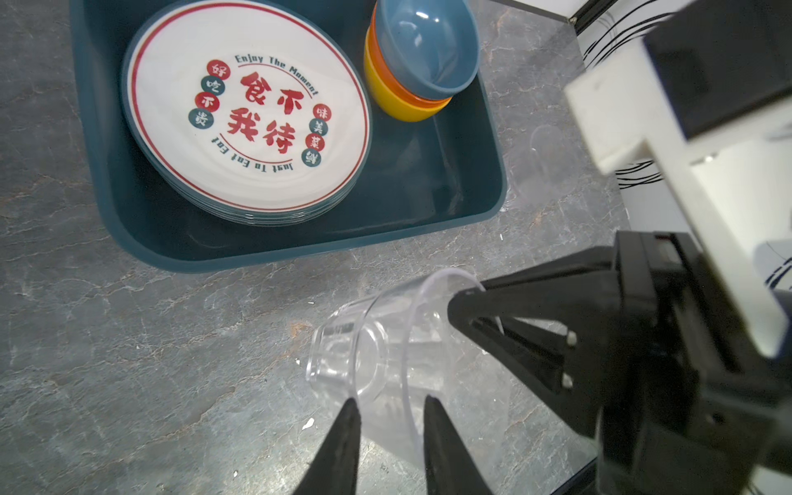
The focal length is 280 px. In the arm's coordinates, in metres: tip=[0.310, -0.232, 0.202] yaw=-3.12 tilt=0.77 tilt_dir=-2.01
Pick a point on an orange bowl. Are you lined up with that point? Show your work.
Orange bowl: pixel (427, 104)
Where the gripper would land if lowered straight down: (309, 348)
Gap right in the picture ≈ 0.098 m
Gap up in the picture ≈ 0.234 m
Picture right, in the arm's axes = (cos(yaw), sin(yaw)) = (cos(-3.12), sin(-3.12)) = (-1.000, -0.022)
Picture up, in the arm's axes = (-sin(yaw), cos(yaw)) = (0.022, -1.000)
Move = gap right × picture right + gap up × picture up = 0.098 × (-1.000, -0.022) + 0.234 × (0.022, -1.000) = (-0.093, -0.236) m
New position = tip + move = (0.310, -0.232) + (-0.093, -0.236) = (0.217, -0.468) m
Distance to move = √((-0.093)² + (-0.236)²) = 0.254 m
Lined up (within 0.02 m)? 0.254 ≥ 0.02, so no
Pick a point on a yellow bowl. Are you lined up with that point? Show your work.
Yellow bowl: pixel (402, 110)
Where the gripper would land if lowered straight down: (309, 348)
Gap right in the picture ≈ 0.078 m
Gap up in the picture ≈ 0.232 m
Picture right, in the arm's axes = (cos(yaw), sin(yaw)) = (cos(-3.12), sin(-3.12)) = (-1.000, -0.022)
Picture up, in the arm's axes = (-sin(yaw), cos(yaw)) = (0.022, -1.000)
Move = gap right × picture right + gap up × picture up = 0.078 × (-1.000, -0.022) + 0.232 × (0.022, -1.000) = (-0.073, -0.234) m
New position = tip + move = (0.310, -0.232) + (-0.073, -0.234) = (0.237, -0.466) m
Distance to move = √((-0.073)² + (-0.234)²) = 0.245 m
Lined up (within 0.02 m)? 0.245 ≥ 0.02, so no
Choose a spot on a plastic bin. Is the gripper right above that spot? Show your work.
Plastic bin: pixel (433, 177)
Where the gripper would land if lowered straight down: (309, 348)
Gap right in the picture ≈ 0.143 m
Gap up in the picture ≈ 0.192 m
Picture right, in the arm's axes = (cos(yaw), sin(yaw)) = (cos(-3.12), sin(-3.12)) = (-1.000, -0.022)
Picture up, in the arm's axes = (-sin(yaw), cos(yaw)) = (0.022, -1.000)
Move = gap right × picture right + gap up × picture up = 0.143 × (-1.000, -0.022) + 0.192 × (0.022, -1.000) = (-0.139, -0.195) m
New position = tip + move = (0.310, -0.232) + (-0.139, -0.195) = (0.171, -0.427) m
Distance to move = √((-0.139)² + (-0.195)²) = 0.239 m
Lined up (within 0.02 m)? 0.239 ≥ 0.02, so no
